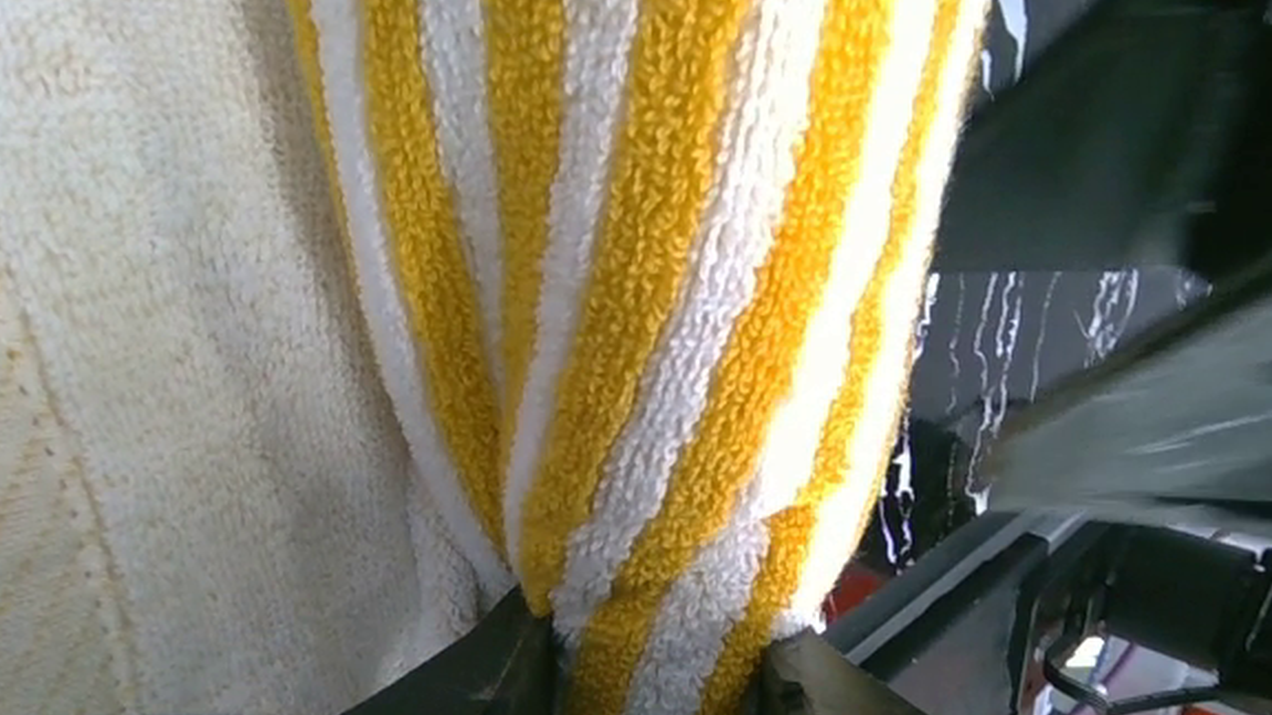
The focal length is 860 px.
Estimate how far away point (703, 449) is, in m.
0.10
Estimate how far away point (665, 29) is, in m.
0.08
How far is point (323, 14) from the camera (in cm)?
9.7
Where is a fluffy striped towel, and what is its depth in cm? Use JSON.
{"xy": [628, 210], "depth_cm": 9.0}
